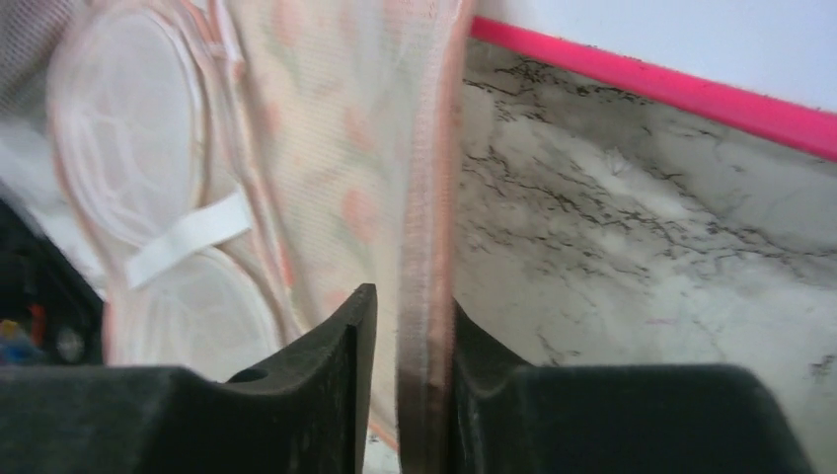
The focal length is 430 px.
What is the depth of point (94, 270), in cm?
34.4
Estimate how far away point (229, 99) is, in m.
0.242
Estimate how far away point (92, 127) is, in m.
0.299
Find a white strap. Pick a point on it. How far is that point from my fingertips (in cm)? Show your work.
Where the fingertips would meet: pixel (402, 293), depth ≈ 14.9 cm
White strap: pixel (219, 221), depth ≈ 24.5 cm
Ahead = object depth - fingertip depth = 24.5 - 14.9 = 9.6 cm
Right of the fingertips ≈ -11.0 cm
Down from the fingertips ≈ -2.9 cm
Total distance = √(ahead² + right² + down²) = √(9.6² + (-11.0)² + (-2.9)²) = 14.9 cm
